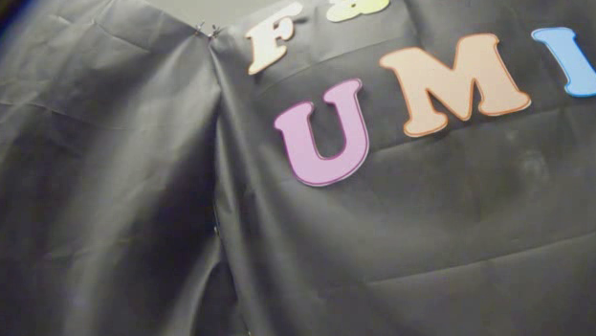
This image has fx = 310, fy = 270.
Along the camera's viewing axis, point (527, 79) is 61 cm out.
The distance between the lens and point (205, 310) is 72 cm.
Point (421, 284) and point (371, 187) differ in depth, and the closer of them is point (421, 284).
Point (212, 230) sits 92 cm from the camera.
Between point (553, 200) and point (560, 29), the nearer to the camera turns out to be point (553, 200).
